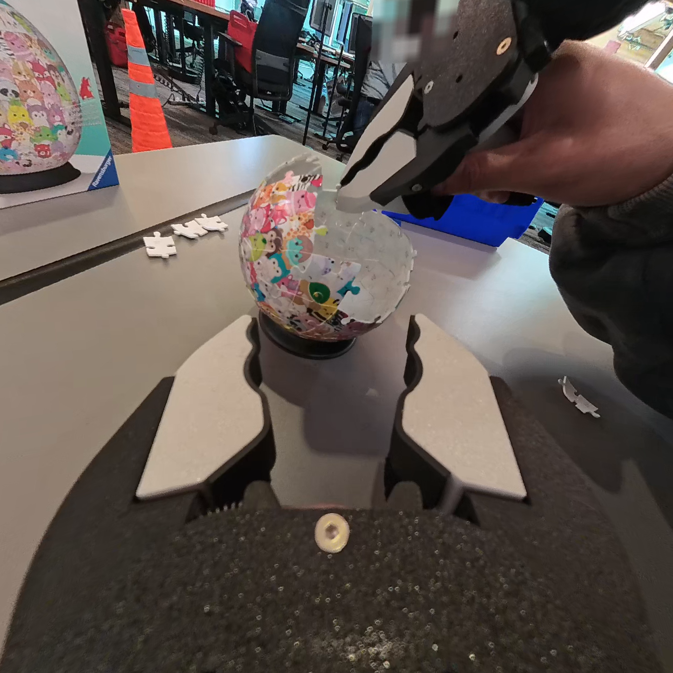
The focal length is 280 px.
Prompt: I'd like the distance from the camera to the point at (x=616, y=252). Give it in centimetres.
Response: About 19.7 centimetres

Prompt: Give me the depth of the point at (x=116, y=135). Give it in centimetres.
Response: About 191.5 centimetres

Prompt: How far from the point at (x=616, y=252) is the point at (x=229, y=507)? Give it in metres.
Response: About 0.275 metres

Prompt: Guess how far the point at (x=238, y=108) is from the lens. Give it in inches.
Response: About 110.8 inches

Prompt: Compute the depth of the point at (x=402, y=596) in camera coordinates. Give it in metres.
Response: About 0.042 metres

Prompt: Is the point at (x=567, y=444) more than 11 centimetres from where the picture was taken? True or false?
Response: True

